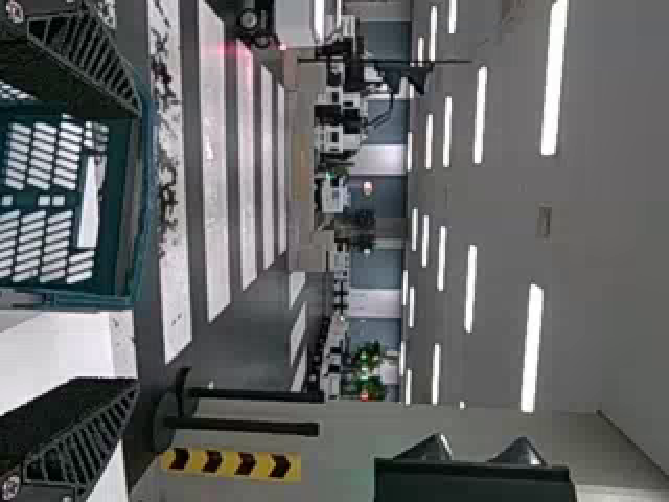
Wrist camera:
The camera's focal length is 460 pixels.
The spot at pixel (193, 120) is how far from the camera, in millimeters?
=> approx. 2871mm
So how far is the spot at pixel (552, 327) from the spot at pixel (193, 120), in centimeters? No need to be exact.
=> approx. 324cm
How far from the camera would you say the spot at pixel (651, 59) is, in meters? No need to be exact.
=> approx. 2.64m
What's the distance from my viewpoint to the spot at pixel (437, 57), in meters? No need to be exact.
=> approx. 9.16m
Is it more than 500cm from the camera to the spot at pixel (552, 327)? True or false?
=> false
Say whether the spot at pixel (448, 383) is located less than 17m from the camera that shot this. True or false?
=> true
